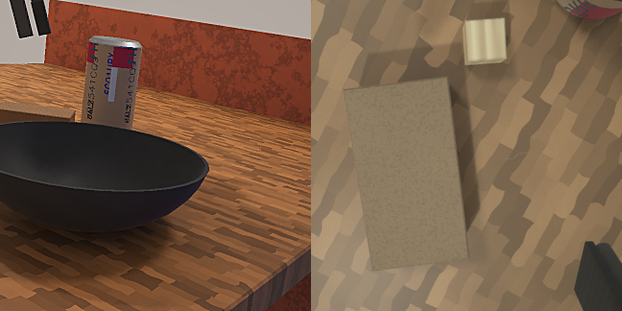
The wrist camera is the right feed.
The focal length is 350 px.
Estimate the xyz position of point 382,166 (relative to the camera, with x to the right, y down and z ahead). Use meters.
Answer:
(-0.039, 0.005, 0.163)

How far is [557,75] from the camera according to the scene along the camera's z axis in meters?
0.196

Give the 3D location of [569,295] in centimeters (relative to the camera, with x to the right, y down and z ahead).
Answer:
(6.2, 8.3, 21.5)

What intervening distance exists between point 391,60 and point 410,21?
0.022 metres

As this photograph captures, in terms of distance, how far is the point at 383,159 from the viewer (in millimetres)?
163

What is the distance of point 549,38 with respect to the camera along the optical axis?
193 millimetres

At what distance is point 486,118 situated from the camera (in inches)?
7.70

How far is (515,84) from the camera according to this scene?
19.4 cm

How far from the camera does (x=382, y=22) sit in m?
0.183

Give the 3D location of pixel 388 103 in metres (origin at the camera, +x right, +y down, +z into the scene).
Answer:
(-0.036, -0.024, 0.159)

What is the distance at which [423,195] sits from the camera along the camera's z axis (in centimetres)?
16.7

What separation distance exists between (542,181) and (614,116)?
0.053m

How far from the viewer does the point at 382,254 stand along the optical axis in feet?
0.555

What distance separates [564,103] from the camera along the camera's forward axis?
0.651 feet

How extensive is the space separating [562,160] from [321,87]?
0.139 m
